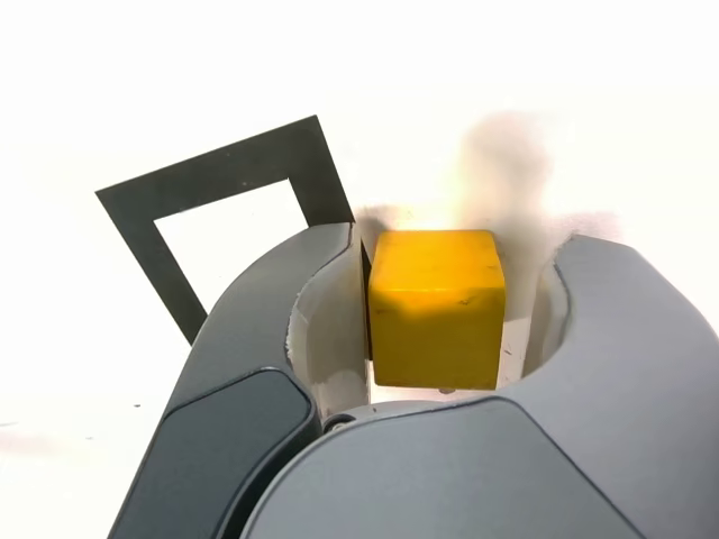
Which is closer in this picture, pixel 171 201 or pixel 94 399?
pixel 171 201

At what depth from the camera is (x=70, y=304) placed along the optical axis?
20.5 centimetres

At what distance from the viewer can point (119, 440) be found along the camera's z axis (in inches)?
9.97

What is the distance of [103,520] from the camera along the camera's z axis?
30.4cm

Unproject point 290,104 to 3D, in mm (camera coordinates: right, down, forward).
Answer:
(-22, -55, 146)

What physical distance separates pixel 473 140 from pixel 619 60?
46 millimetres

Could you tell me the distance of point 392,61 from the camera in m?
0.135

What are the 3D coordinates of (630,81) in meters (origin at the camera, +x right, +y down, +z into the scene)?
(0.081, -0.056, 0.128)

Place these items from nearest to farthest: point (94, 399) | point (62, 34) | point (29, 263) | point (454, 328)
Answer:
point (454, 328) → point (62, 34) → point (29, 263) → point (94, 399)

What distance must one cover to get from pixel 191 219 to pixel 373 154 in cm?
7.7

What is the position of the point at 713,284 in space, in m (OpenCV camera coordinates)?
(0.128, 0.005, 0.155)

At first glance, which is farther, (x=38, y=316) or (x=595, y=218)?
(x=38, y=316)

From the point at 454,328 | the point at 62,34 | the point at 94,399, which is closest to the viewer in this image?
the point at 454,328

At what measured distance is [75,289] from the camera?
20.0 centimetres

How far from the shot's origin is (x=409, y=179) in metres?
0.152

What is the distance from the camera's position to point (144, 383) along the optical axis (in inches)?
8.87

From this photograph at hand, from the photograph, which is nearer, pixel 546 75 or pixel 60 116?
pixel 546 75

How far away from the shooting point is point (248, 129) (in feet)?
0.499

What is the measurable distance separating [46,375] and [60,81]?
160 millimetres

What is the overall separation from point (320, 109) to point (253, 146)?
28 millimetres

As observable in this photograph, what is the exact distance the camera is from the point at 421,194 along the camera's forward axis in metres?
0.154

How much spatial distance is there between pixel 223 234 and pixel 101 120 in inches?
2.31

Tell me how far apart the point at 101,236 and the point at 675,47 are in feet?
0.695
